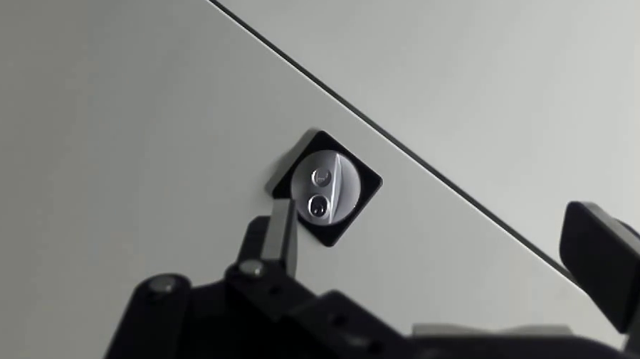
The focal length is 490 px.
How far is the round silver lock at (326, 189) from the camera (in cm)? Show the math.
Real size ≈ 7.8 cm
Endpoints: (312, 153), (340, 221)
Size in pixels = √((340 − 312)² + (221 − 153)²) = 74 px
Depth = focal length × real size / size in pixels = 490 × 7.8 / 74 = 51.6 cm
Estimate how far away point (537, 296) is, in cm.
43.7
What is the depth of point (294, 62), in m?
0.56
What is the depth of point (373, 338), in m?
0.09
